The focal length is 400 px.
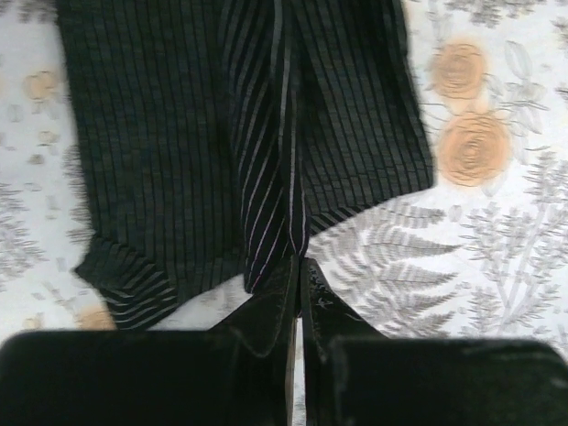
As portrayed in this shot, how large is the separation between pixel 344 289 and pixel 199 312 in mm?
88

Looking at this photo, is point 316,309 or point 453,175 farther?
point 453,175

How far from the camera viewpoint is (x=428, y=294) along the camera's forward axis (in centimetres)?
23.1

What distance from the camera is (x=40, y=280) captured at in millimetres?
236

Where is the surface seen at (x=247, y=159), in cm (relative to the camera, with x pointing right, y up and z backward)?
(-1.6, 2.3, -17.6)

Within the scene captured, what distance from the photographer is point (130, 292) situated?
22.4 cm

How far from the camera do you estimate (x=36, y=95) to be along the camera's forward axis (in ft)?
0.679

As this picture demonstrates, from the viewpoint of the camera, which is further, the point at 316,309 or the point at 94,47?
the point at 94,47

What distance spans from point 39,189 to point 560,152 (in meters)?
0.284

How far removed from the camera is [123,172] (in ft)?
0.702

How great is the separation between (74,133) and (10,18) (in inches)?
2.31

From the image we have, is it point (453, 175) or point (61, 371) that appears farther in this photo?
point (453, 175)

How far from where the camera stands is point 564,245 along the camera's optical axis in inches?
8.65

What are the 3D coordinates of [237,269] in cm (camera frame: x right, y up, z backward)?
(-2.6, -3.2, -22.5)

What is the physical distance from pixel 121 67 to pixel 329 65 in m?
0.103

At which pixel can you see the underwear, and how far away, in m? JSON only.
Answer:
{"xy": [163, 150], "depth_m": 0.211}

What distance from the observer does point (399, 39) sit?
0.623ft

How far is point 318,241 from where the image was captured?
0.224m
